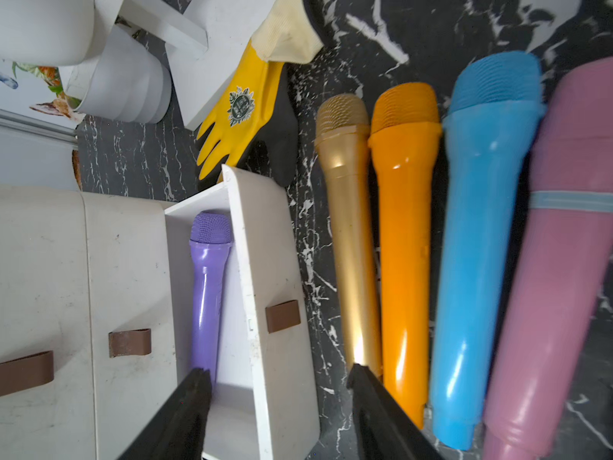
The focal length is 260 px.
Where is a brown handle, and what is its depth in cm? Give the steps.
Pixel: (13, 376)
Opposite edges: (12, 360), (20, 390)
Size in pixels = √((20 − 12)² + (390 − 360)²) = 31 px
True size ≈ 2.1 cm
Depth = focal length × true size ÷ size in pixels = 260 × 2.1 ÷ 31 = 17.6 cm
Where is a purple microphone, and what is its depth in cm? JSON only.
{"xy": [210, 242], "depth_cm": 29.1}
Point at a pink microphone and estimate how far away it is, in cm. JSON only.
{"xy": [555, 305], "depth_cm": 13.9}
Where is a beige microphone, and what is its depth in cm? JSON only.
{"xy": [343, 125], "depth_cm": 20.0}
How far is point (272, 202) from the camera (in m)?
0.261
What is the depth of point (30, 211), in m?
0.212
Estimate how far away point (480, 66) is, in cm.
15.1
